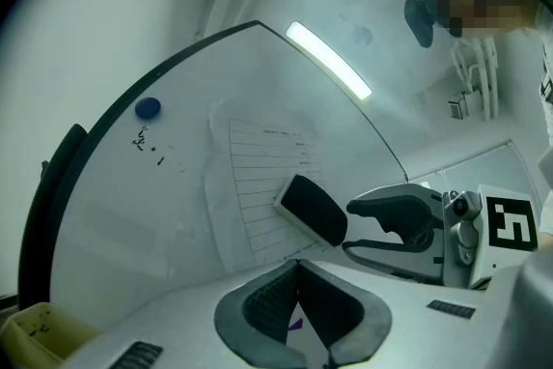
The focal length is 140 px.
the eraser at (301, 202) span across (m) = 0.057
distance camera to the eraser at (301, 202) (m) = 0.174
